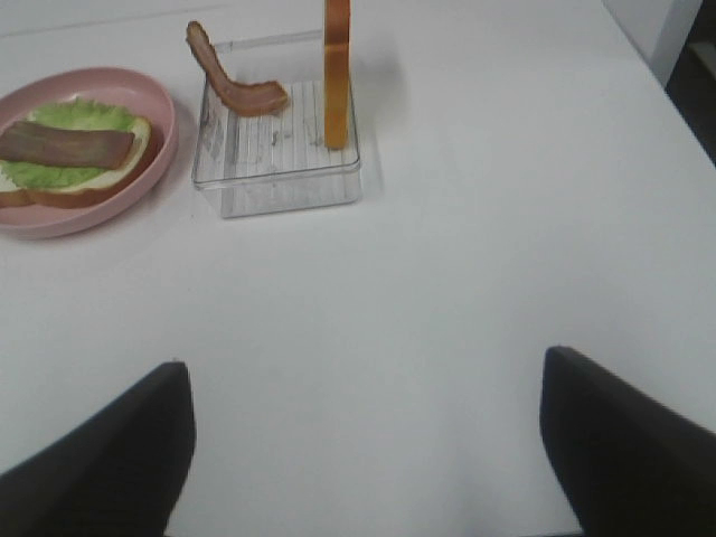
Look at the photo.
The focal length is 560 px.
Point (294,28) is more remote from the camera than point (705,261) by twenty-three centimetres.
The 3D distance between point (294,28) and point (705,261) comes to forty-six centimetres.
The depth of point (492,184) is forty-six centimetres.
